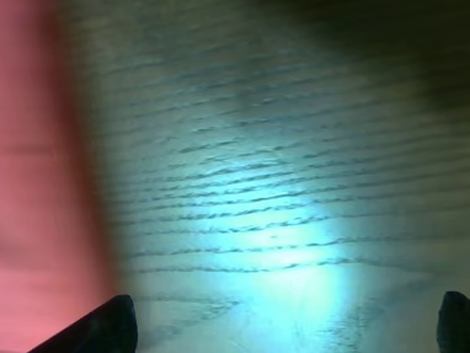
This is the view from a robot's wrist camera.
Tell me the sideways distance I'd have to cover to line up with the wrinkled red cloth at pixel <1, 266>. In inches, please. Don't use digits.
left five inches

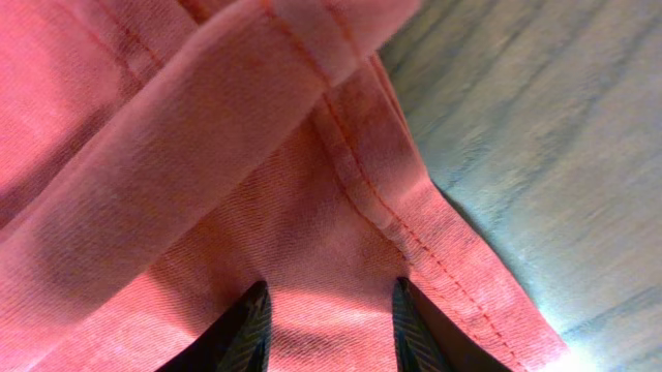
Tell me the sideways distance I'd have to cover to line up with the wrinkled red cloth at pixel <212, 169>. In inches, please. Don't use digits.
left one inch

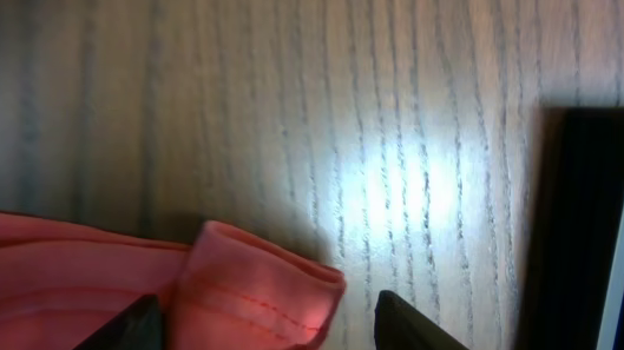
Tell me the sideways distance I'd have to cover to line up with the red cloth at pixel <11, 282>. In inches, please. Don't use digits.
left two inches

